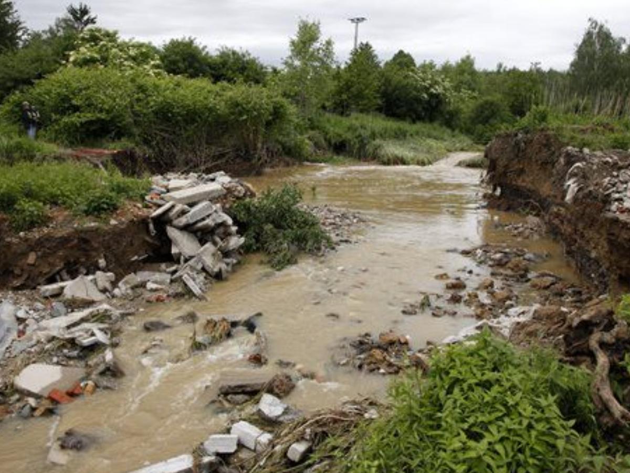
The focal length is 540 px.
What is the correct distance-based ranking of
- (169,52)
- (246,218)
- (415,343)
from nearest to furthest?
(415,343)
(246,218)
(169,52)

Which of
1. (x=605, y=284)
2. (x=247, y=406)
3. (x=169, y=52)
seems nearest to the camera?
(x=247, y=406)

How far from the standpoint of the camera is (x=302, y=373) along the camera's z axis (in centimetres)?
572

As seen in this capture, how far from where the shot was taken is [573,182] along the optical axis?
983 centimetres

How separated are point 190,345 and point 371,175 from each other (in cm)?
1633

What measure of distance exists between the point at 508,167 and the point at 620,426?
1262 cm

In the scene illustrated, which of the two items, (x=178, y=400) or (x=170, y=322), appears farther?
(x=170, y=322)

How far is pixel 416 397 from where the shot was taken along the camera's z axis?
3.32m

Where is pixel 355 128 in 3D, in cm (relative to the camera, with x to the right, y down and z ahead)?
(215, -567, 2852)

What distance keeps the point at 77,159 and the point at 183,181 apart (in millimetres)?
4481

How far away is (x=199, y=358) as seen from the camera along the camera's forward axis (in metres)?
6.12

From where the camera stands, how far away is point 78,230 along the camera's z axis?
814 cm

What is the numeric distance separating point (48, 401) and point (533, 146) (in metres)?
12.3

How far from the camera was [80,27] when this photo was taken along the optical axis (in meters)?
47.3

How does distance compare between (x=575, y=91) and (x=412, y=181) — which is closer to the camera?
(x=412, y=181)

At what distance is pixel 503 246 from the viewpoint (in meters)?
10.8

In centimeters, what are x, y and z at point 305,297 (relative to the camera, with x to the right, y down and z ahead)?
(-14, 89, 795)

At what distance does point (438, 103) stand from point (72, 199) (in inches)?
1272

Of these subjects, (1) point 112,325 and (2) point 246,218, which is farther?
(2) point 246,218

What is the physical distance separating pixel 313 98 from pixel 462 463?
2830 centimetres

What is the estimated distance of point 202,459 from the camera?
4.05 metres

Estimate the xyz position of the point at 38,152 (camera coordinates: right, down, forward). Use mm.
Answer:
(-6082, -1848, 12358)

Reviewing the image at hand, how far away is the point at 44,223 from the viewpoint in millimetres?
8112
